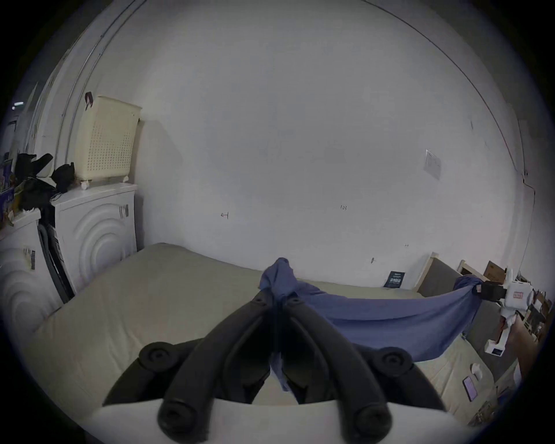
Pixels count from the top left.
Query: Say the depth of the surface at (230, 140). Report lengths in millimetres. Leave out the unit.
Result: 792
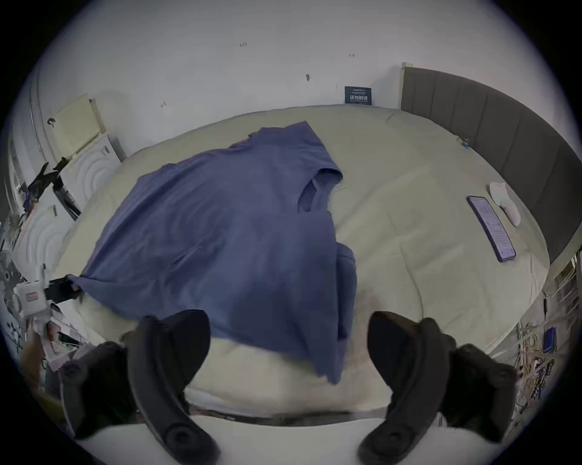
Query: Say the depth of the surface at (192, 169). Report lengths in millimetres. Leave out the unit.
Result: 372
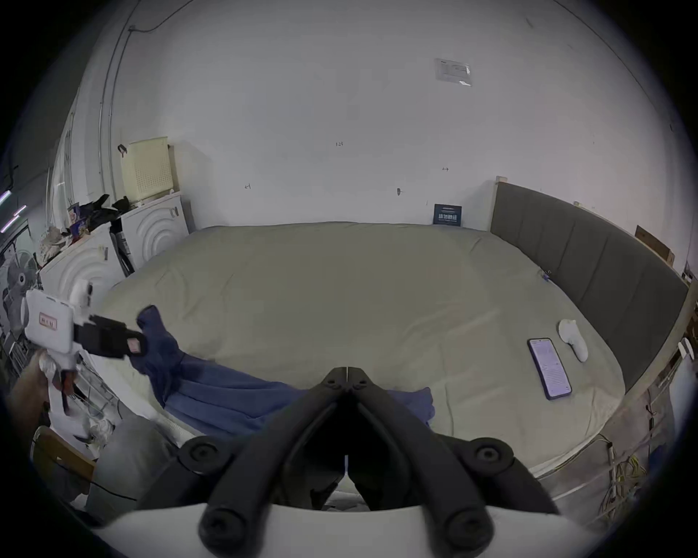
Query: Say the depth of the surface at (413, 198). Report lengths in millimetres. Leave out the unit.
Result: 1116
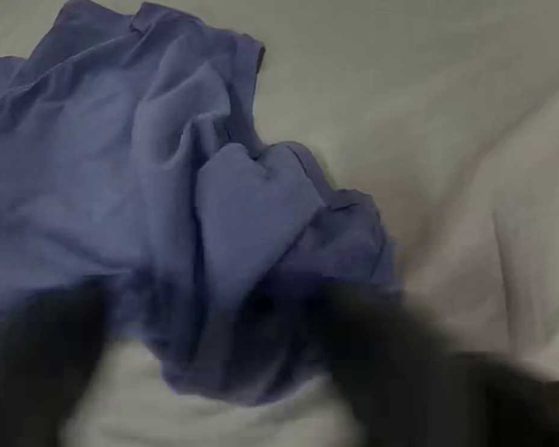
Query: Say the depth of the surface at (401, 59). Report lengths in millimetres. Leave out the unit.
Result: 208
